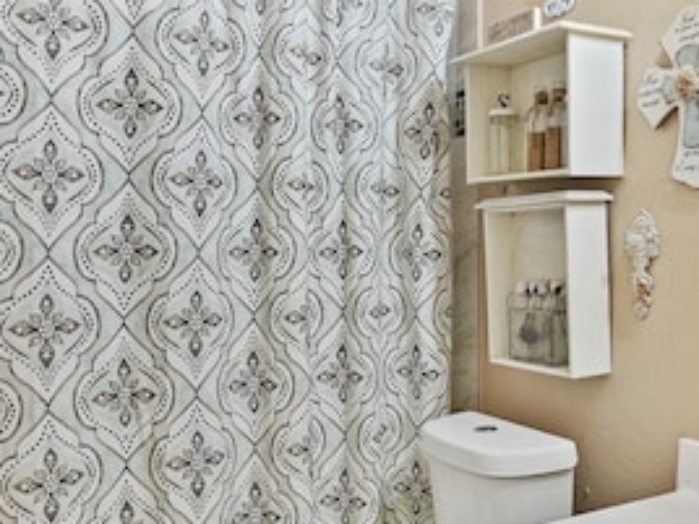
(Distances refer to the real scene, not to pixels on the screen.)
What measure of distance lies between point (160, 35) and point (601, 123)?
1.01m

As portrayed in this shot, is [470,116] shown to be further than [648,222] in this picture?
Yes

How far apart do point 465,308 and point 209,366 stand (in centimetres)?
71

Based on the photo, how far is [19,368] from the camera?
5.65 ft

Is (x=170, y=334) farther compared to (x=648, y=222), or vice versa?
(x=170, y=334)

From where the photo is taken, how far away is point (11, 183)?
1719 millimetres

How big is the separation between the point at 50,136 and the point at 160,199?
247 mm

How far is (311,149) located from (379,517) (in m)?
0.98

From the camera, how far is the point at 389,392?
204 cm

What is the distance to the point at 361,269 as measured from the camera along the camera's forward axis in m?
2.01

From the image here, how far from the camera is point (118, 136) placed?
1798 millimetres

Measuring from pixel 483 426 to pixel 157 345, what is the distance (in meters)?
0.77

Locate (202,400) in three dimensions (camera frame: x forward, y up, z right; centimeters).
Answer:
(186, -32, -32)

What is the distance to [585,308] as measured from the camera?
5.06 feet

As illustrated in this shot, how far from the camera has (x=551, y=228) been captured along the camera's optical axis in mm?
1701

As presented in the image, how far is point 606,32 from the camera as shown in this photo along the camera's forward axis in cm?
150

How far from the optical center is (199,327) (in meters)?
1.86

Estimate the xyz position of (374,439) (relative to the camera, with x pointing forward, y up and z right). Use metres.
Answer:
(2.02, -0.47, 0.08)

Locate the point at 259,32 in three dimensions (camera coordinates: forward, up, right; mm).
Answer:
(1914, 555, -202)

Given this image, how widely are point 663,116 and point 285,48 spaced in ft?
3.11
